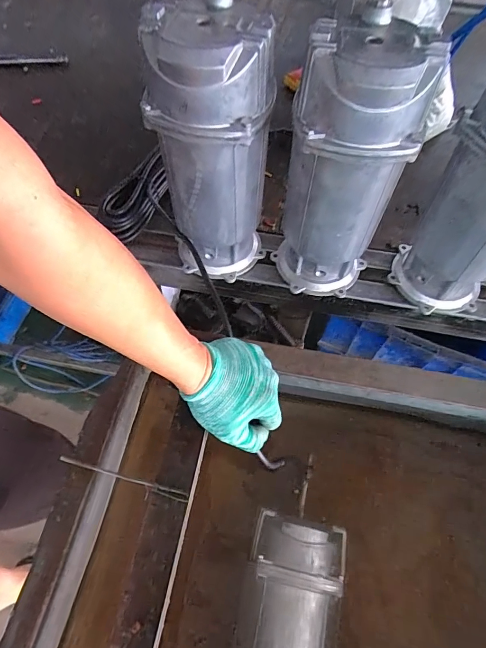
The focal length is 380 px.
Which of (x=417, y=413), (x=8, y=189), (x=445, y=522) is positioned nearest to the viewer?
(x=8, y=189)

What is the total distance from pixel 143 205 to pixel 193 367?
356 mm

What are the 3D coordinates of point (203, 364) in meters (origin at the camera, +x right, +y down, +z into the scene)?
(-0.040, 0.042, 0.389)

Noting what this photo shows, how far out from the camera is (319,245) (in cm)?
47.6

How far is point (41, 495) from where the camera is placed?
596 millimetres

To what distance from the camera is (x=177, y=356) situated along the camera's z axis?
0.346 metres

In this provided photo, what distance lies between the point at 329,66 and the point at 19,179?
0.282 metres

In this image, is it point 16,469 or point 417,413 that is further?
point 16,469

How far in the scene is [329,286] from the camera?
0.549m

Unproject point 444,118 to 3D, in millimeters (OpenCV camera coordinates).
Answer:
(371, -376, 708)

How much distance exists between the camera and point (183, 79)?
1.128ft

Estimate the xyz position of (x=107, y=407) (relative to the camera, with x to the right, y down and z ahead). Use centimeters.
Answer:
(-17.2, 10.6, 47.8)

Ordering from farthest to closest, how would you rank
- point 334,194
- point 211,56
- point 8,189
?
point 334,194, point 211,56, point 8,189

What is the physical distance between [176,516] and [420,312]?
431 mm

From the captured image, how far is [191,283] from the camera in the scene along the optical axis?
613 mm

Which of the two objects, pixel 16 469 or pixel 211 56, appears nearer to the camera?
pixel 211 56

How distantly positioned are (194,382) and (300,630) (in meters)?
0.321

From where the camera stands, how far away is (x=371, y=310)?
22.68 inches

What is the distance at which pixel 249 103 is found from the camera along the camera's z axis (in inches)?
14.24

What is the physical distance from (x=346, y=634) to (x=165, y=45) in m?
0.629

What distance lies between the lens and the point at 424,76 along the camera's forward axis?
1.053 feet

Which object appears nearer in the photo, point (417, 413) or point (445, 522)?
point (445, 522)

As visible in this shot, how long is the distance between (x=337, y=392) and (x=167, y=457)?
0.240m
